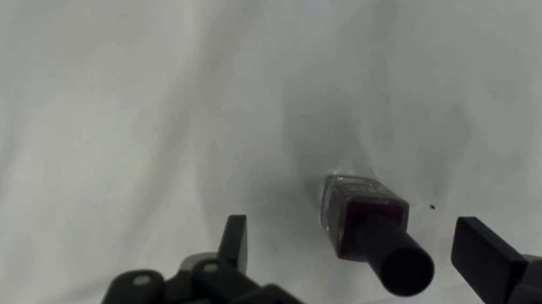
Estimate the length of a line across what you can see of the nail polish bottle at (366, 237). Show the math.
True size ≈ 3.1 cm
Opposite edges: (335, 251), (407, 220)
Apparent size = √((407 − 335)² + (251 − 220)²) = 78 px
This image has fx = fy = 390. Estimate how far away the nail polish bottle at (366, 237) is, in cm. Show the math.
Depth = focal length × true size ÷ apparent size = 390 × 3.1 ÷ 78 = 15.5 cm
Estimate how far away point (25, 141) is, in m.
0.186
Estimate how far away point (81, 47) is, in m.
0.178
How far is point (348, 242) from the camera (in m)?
0.156
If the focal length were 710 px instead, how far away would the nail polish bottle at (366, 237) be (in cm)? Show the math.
Depth = focal length × true size ÷ apparent size = 710 × 3.1 ÷ 78 = 28.2 cm
